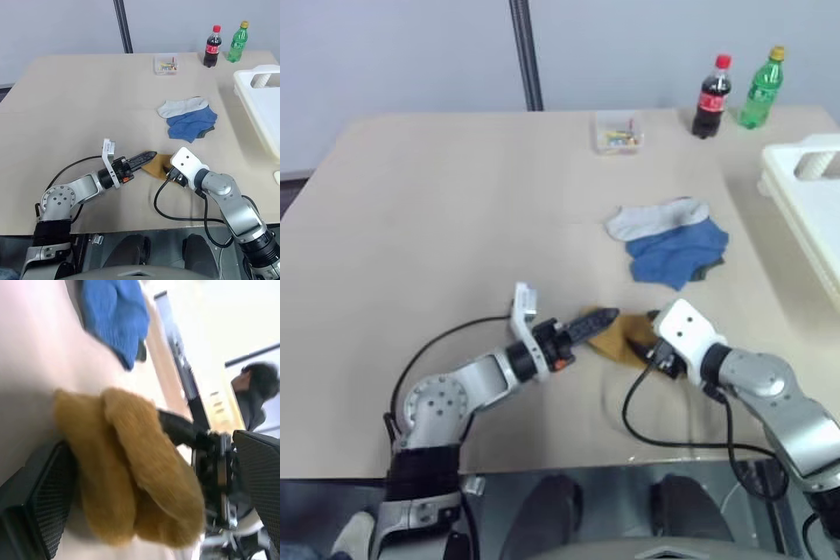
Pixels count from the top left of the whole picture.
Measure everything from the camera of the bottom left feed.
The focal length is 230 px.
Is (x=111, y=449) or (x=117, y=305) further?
(x=117, y=305)

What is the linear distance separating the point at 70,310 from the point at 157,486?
0.439 ft

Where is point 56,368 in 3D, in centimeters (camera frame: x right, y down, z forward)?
(-4.3, -2.7, 11.9)

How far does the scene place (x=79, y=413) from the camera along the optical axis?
0.293 ft

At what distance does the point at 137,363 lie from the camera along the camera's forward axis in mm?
274

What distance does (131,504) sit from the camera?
0.292ft

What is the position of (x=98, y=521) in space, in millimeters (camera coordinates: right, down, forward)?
(-16, 39, 87)

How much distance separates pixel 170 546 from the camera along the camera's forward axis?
94 mm

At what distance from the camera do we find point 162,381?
0.388m

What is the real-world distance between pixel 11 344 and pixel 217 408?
0.327 m

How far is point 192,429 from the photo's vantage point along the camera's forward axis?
182 mm

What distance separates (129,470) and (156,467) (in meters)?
0.013

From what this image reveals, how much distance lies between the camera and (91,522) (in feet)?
0.289

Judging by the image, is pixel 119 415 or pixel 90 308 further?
pixel 90 308

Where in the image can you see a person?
(253, 391)

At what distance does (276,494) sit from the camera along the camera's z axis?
2.71 inches
